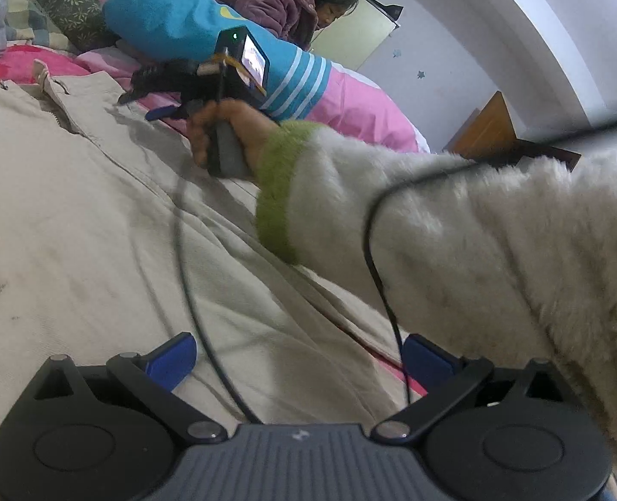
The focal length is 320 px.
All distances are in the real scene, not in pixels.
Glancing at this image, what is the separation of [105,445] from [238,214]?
0.272 metres

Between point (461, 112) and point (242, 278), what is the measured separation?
288.7 cm

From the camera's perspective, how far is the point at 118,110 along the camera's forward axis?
0.987 feet

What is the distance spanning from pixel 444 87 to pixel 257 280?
281.4 cm

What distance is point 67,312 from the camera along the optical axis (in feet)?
0.333

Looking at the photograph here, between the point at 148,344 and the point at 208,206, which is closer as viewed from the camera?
the point at 148,344

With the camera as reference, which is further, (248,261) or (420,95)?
(420,95)

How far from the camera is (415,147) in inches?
28.74

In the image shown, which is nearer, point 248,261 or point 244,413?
point 244,413

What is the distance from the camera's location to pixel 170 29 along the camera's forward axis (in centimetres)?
40.1

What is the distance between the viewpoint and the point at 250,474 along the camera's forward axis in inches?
1.82

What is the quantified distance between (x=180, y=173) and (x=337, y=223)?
0.560ft

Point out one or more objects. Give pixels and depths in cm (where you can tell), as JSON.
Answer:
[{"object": "black cable", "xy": [185, 269]}, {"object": "green cuff", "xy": [278, 191], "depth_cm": 24.8}, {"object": "blue striped pillow", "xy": [176, 20], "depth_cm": 39.8}, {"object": "beige garment", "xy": [61, 227], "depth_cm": 13.0}, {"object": "purple jacket", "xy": [278, 3], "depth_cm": 69.1}]

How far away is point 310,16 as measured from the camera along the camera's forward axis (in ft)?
2.563

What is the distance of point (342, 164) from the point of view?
0.750 ft

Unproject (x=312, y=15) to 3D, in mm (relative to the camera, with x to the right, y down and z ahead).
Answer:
(20, -712, 778)

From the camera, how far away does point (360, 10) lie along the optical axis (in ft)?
5.518

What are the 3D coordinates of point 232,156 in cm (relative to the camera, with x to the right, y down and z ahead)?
(-7.3, -9.1, 29.3)
